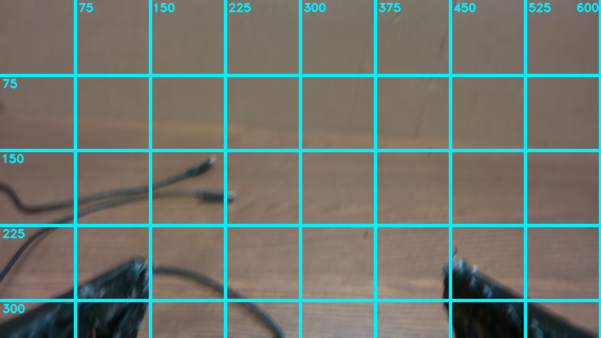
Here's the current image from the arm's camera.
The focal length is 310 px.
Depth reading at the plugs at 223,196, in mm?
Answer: 397mm
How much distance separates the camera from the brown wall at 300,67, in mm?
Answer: 571mm
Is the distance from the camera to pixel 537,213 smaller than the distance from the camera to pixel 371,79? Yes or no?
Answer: yes
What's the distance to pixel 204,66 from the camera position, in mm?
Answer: 559mm
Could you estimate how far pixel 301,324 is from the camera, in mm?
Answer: 263mm
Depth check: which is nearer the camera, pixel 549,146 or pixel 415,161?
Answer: pixel 415,161
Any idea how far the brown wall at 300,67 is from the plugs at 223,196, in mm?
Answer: 304mm
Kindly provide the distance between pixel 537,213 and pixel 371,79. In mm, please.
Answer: 351mm
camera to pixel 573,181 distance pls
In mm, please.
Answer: 534mm
